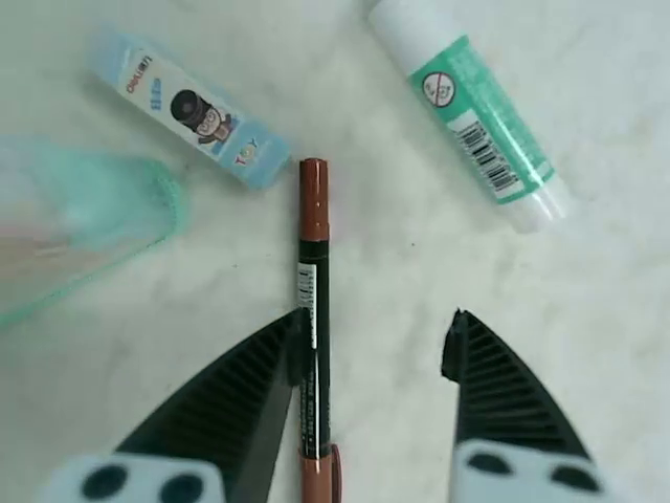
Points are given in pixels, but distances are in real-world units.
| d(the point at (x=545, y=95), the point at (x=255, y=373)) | 0.129 metres. |
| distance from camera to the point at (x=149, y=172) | 0.156 metres. |
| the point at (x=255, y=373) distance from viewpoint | 0.103 metres. |
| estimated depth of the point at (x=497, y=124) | 0.143 metres. |
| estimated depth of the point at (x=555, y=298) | 0.172 metres. |
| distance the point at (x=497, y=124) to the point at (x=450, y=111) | 0.015 metres. |
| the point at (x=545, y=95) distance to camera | 0.158 metres. |
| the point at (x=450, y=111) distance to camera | 0.146 metres. |
